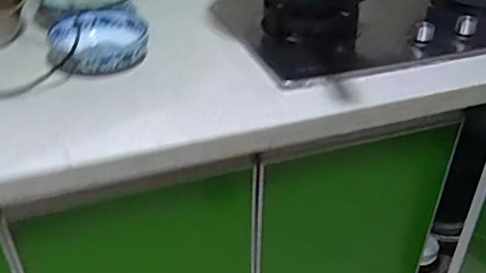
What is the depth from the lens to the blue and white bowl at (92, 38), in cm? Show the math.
Edge pixels: (47, 44), (148, 41)
True size across the view ≈ 18.5 cm
Size in pixels = √((148 - 47)² + (44 - 41)²) = 101 px
Focal length ≈ 540 px
Depth = focal length × true size / size in pixels = 540 × 18.5 / 101 = 98.9 cm
